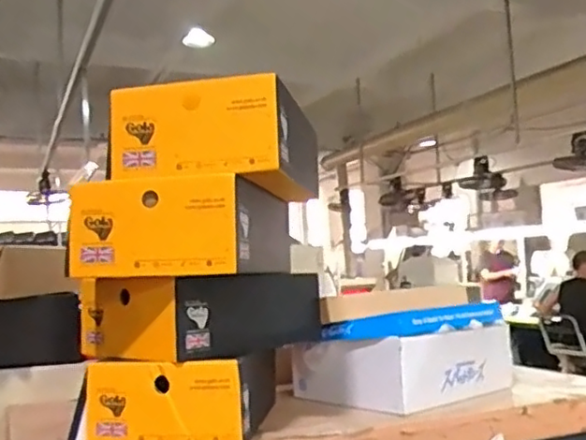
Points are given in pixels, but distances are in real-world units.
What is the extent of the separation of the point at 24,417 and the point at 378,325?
593mm

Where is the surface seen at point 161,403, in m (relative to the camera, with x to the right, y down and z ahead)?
(-0.159, 0.221, 0.762)

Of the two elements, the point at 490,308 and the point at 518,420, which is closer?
the point at 518,420

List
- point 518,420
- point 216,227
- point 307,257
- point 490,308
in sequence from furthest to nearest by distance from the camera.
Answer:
point 307,257 → point 490,308 → point 518,420 → point 216,227

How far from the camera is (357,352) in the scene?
0.99 meters

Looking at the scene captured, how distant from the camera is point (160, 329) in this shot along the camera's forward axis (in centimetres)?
77.8

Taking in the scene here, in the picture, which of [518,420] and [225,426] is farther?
[518,420]

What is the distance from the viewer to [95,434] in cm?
76.5

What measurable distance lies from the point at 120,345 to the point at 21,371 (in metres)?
0.29

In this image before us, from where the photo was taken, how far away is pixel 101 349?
2.819ft

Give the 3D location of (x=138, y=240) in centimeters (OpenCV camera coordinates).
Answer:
(-18.9, 2.4, 76.0)

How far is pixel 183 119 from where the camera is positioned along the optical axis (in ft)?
2.58

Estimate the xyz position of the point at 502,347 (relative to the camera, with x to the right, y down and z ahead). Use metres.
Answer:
(0.354, 0.216, 1.090)

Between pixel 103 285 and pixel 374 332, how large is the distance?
16.04 inches

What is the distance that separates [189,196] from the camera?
74.1 cm

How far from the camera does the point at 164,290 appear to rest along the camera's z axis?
766 millimetres

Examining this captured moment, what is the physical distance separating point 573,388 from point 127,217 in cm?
84.3

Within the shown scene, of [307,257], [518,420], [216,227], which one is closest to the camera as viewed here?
[216,227]

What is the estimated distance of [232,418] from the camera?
2.488ft

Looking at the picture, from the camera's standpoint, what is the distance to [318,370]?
40.85 inches

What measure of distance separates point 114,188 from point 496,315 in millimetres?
705

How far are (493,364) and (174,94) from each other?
2.279 ft

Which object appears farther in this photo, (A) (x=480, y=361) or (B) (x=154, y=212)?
(A) (x=480, y=361)
